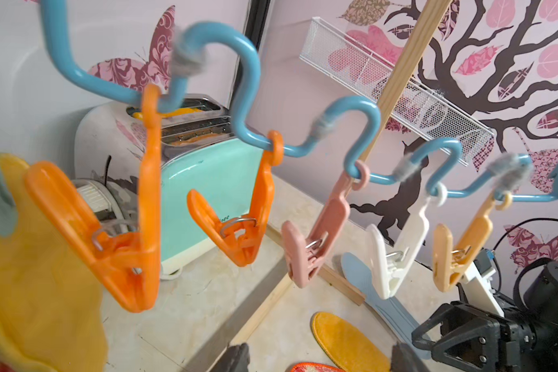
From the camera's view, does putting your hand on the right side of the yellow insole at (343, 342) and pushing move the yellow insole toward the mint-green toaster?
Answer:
Yes.
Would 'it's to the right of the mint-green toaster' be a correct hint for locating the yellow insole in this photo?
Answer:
Yes.
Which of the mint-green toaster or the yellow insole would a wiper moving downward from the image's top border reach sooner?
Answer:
The mint-green toaster.
